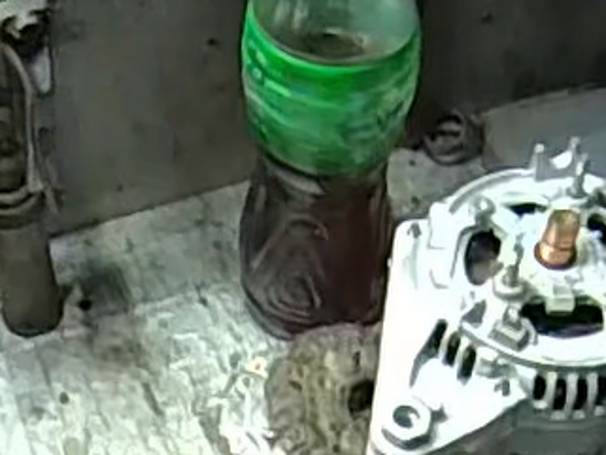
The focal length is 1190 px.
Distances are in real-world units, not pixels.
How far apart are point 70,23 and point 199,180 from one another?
0.16 metres

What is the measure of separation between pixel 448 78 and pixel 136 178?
0.667 ft

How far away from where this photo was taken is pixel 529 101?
30.74 inches

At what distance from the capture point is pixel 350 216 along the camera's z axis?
1.922 ft

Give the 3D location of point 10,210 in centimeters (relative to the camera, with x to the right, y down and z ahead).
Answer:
(-14.0, -0.8, 57.2)

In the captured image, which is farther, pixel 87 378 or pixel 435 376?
pixel 87 378

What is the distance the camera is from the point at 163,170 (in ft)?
2.27

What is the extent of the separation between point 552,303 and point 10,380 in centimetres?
29.1

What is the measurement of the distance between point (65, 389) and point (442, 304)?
0.732 feet

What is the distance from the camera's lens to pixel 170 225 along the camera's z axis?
2.305ft

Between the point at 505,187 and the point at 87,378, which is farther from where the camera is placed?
the point at 87,378

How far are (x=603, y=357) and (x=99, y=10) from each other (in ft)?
0.96

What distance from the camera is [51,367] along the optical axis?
2.075 ft

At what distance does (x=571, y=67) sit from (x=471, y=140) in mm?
100

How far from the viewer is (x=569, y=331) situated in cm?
50.6

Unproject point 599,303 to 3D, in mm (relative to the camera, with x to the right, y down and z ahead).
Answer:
(126, 32, 502)

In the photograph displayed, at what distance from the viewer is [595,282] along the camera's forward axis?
505mm

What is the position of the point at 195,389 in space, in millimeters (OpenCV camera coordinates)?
(-57, 85, 626)

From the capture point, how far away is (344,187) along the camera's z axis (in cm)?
57.0

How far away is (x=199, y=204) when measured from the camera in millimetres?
714
